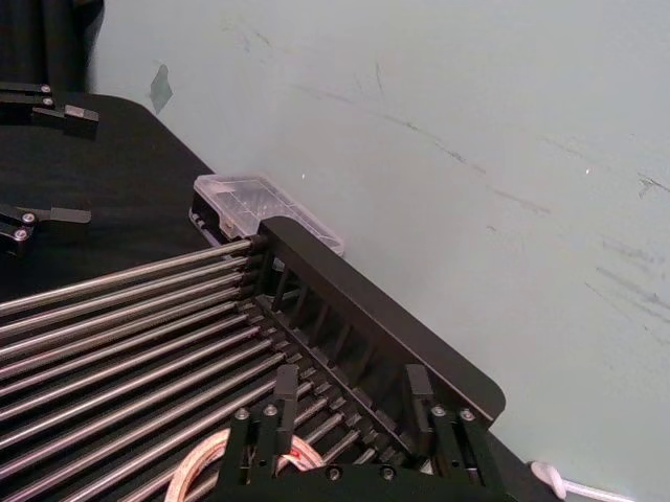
Tell me which of the point at (x=123, y=243) and the point at (x=169, y=90) sits nearer to the lens.
=> The point at (x=123, y=243), it seems.
distance from camera to the point at (x=627, y=456)?
=> Roughly 27.9cm from the viewpoint.
Who is nearer to the camera, the point at (x=493, y=132) or the point at (x=147, y=478)?
=> That would be the point at (x=147, y=478).
Report the depth value at the point at (x=70, y=375).
=> It's about 25.8cm away.
